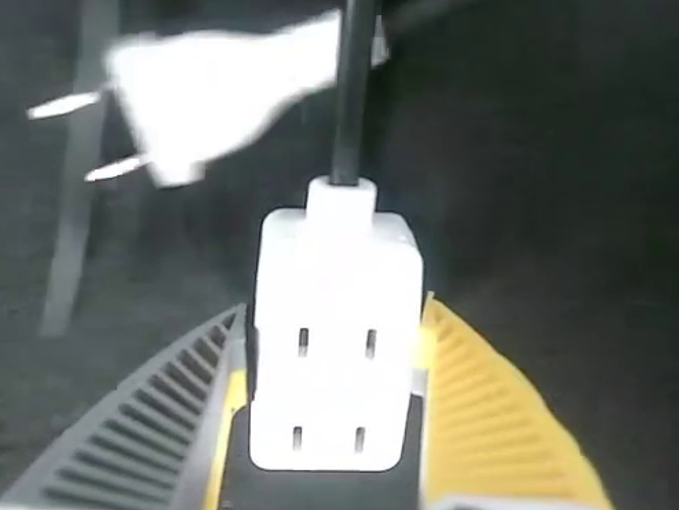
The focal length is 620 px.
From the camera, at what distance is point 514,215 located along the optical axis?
11.5cm

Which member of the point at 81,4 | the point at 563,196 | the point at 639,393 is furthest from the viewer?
the point at 639,393

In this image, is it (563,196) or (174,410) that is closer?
(174,410)

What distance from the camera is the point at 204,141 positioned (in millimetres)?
103

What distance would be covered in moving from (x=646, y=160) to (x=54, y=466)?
0.341ft

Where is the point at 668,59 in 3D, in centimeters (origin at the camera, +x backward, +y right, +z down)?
(-10.3, 5.2, -3.1)

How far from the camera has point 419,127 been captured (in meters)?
0.105

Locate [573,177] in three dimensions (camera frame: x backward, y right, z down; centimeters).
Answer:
(-11.2, 4.1, -1.4)

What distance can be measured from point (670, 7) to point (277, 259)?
0.072m

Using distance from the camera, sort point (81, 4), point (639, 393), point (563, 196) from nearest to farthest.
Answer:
point (81, 4)
point (563, 196)
point (639, 393)

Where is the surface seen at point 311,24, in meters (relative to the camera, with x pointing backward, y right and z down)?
(-0.095, -0.004, -0.036)

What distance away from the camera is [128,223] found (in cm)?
11.0

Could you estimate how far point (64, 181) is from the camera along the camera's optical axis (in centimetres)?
10.5

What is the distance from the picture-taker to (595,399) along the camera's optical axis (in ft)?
0.455

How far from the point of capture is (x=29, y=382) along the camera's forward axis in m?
0.126

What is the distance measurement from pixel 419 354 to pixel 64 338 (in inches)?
2.71

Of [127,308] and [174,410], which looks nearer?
[174,410]

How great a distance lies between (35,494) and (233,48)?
0.222ft

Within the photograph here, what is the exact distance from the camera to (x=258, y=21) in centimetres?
9.5

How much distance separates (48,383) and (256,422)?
1.85 inches

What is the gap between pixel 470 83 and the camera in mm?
102

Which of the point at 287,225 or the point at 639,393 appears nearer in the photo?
the point at 287,225

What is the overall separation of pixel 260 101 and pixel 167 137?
0.056ft
